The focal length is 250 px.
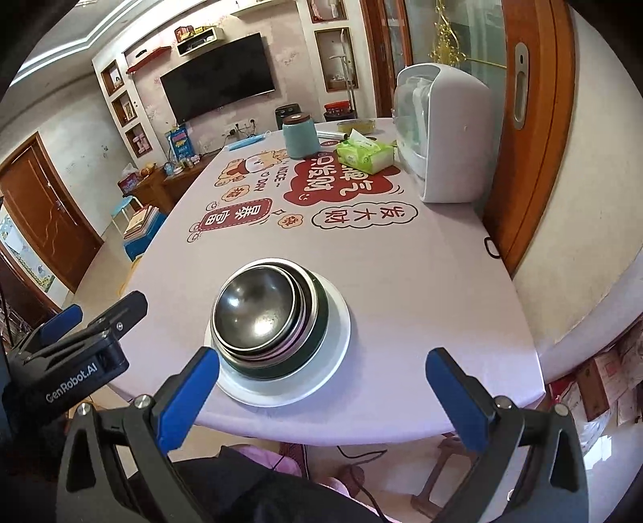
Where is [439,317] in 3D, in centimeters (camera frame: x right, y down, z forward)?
(16.8, 5.8, 32.3)

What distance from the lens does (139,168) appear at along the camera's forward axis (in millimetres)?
2097

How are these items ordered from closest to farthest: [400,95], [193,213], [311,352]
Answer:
1. [311,352]
2. [400,95]
3. [193,213]

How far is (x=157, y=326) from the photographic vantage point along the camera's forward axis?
1.316 ft

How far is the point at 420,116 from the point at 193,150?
2593 millimetres

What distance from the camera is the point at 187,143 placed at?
2030 mm

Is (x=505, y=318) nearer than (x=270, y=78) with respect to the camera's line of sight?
Yes

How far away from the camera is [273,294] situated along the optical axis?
0.286 metres

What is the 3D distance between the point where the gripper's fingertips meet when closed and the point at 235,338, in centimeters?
17.3

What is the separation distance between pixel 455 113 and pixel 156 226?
5.225 ft

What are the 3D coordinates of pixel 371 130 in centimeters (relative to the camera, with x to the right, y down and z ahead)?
(18.0, -54.2, 78.1)

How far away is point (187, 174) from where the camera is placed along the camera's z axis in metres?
1.999

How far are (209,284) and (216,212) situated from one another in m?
0.263

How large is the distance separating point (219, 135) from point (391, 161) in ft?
7.334

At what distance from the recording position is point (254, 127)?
79.65 inches

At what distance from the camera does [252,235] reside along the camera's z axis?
514 millimetres

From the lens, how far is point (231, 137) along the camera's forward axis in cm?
208.2

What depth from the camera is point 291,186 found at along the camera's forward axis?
61.8cm

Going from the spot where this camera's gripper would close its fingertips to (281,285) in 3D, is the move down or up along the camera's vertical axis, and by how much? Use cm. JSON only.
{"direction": "up", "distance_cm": 2.6}

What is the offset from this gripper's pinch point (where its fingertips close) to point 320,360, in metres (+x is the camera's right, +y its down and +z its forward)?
(-0.003, 0.069, 0.172)

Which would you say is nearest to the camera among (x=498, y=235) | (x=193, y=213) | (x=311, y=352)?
(x=311, y=352)

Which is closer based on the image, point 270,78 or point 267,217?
point 267,217

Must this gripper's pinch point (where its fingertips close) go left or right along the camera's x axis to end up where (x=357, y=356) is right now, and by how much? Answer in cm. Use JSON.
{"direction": "right", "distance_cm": 4.5}

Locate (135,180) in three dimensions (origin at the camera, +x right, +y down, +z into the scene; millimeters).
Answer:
(-2011, -1036, 1920)

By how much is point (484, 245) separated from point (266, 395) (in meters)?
0.442

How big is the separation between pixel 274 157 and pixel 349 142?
0.302m

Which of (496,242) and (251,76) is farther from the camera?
(251,76)
